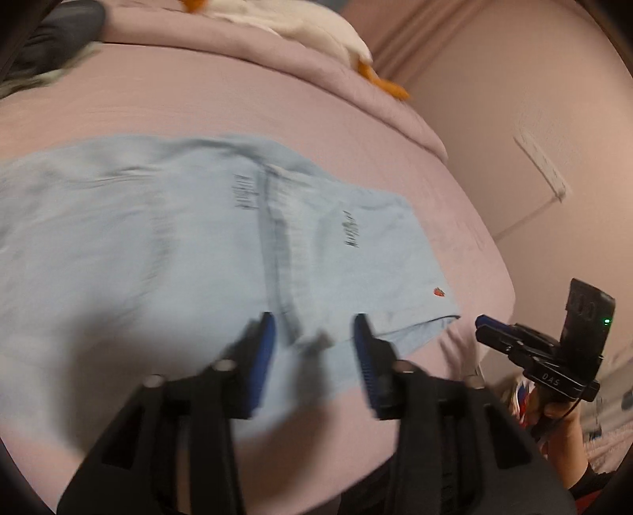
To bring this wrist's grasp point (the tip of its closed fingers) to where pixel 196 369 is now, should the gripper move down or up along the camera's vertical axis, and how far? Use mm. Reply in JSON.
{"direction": "down", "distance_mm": 20}

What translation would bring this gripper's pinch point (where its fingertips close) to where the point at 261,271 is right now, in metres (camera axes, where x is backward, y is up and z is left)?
(-0.025, 0.027, 0.035)

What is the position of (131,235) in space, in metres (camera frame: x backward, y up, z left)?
(-0.115, 0.015, 0.110)

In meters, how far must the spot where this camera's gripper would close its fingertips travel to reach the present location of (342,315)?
0.049

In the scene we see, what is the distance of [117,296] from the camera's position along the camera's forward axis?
0.095 metres

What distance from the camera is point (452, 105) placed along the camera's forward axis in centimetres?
110.1

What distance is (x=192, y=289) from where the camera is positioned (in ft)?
0.405

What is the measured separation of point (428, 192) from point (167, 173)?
1.606 feet

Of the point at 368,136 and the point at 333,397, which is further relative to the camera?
the point at 368,136

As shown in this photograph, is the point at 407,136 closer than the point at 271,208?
No

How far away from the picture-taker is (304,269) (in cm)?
17.7

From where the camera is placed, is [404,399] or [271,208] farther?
[271,208]

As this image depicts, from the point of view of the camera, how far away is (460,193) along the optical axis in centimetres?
72.3

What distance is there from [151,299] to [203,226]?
6.1 centimetres

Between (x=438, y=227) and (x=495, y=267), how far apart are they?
0.313 metres

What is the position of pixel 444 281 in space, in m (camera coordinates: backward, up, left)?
(-0.290, -0.029, -0.167)

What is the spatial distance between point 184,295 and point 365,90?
27.39 inches

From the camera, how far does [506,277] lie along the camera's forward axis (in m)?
0.570

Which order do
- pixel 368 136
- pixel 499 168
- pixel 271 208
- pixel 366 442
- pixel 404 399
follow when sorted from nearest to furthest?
pixel 404 399 < pixel 366 442 < pixel 271 208 < pixel 368 136 < pixel 499 168

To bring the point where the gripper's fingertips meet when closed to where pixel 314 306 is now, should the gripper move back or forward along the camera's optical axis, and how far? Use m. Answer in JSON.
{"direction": "forward", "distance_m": 0.035}

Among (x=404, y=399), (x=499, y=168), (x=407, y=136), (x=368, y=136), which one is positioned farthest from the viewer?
(x=499, y=168)

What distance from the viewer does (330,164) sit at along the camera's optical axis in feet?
0.967

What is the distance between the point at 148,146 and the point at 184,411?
193 millimetres

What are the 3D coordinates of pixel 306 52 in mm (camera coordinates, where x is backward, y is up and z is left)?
(-437, 505, 25)

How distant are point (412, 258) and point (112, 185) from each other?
301 millimetres

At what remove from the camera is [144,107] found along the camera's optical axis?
16.9cm

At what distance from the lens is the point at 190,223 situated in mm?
144
